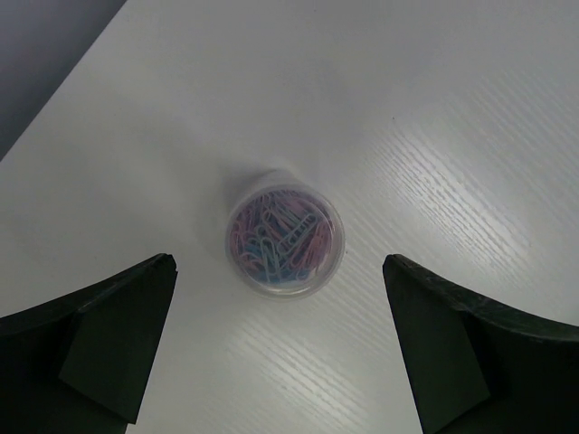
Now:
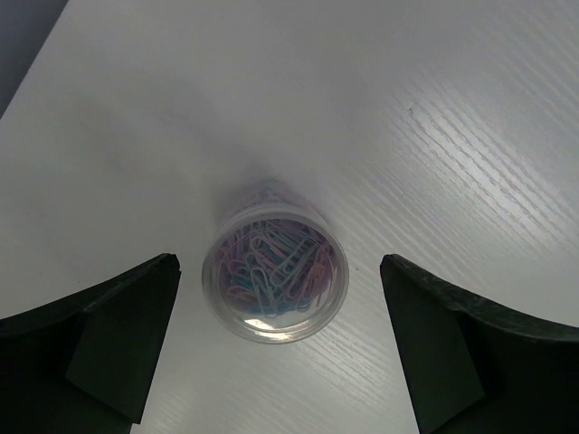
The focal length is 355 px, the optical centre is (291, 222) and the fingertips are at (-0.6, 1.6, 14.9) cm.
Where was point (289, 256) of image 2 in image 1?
[293, 230]
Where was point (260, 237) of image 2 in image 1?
[269, 211]
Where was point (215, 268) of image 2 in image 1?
[230, 238]
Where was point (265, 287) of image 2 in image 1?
[272, 256]
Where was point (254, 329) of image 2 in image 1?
[263, 288]
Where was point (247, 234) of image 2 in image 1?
[258, 209]
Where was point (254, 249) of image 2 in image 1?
[264, 221]
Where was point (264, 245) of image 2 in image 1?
[272, 219]
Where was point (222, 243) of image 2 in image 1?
[237, 216]
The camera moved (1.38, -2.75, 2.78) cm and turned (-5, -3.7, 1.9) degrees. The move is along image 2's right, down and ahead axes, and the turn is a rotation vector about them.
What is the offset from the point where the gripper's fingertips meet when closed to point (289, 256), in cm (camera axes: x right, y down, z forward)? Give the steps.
Same point in image 1: (293, 230)
Lens distortion: small
Corrected for the turn = (293, 230) rotated by (5, 3.7, -1.9) degrees = (316, 199)
Shift in y = 199 - 256 = -57 px
Pixels from centre = 199 - 222 = -23 px
Depth = (focal length * move down - pixels from centre * move ahead) / shift = (355 * (-2.75) - (-23) * 2.78) / (-57) = (-976.25 - (-63.94)) / (-57) = -912.31 / (-57) = 16.0 cm
Right of the camera = (x - centre x) * depth / focal length = (289 - 291) * 16.0 / 355 = -0.1 cm
Down from the camera = (y - centre y) * depth / focal length = (256 - 222) * 16.0 / 355 = 1.5 cm
From the fingertips = (right, down, depth) - fingertips = (-0.1, 1.5, 16.0) - (-0.6, 1.6, 14.9) = (0.5, -0.1, 1.1) cm
Would the fingertips close on that exact spot? maybe
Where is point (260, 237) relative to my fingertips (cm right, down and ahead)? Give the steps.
Same point in image 1: (269, 211)
Lens distortion: small
Corrected for the turn = (269, 211) rotated by (5, 3.7, -1.9) degrees = (291, 180)
Shift in y = 180 - 237 = -57 px
Pixels from centre = 180 - 222 = -42 px
Depth = (focal length * move down - pixels from centre * move ahead) / shift = (355 * (-2.75) - (-42) * 2.78) / (-57) = (-976.25 - (-116.76)) / (-57) = -859.49 / (-57) = 15.1 cm
Right of the camera = (x - centre x) * depth / focal length = (260 - 291) * 15.1 / 355 = -1.3 cm
Down from the camera = (y - centre y) * depth / focal length = (237 - 222) * 15.1 / 355 = 0.6 cm
From the fingertips = (right, down, depth) - fingertips = (-1.3, 0.6, 15.1) - (-0.6, 1.6, 14.9) = (-0.7, -1.0, 0.2) cm
Would the fingertips close on that exact spot? maybe
